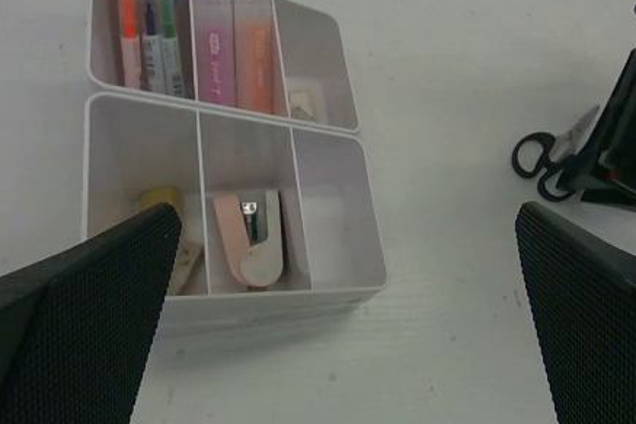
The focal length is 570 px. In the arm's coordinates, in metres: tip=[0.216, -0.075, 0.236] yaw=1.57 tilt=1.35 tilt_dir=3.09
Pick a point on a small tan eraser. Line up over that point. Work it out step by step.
Small tan eraser: pixel (306, 101)
Spot straight below the gripper: (272, 368)
Gap right in the picture: about 0.008 m
Gap up in the picture: about 0.179 m
Picture right, in the arm's axes = (cos(yaw), sin(yaw)) = (cos(1.57), sin(1.57)) = (0.001, 1.000)
Picture up, in the arm's axes = (-sin(yaw), cos(yaw)) = (-1.000, 0.001)
Move = gap right * picture right + gap up * picture up = 0.008 * (0.001, 1.000) + 0.179 * (-1.000, 0.001) = (-0.179, 0.008) m
Target = tip + move = (0.216, -0.075) + (-0.179, 0.008) = (0.037, -0.067) m
Length of the move = sqrt((-0.179)^2 + 0.008^2) = 0.179 m
Lined up to begin with (within 0.02 m)? 0.179 >= 0.02, so no
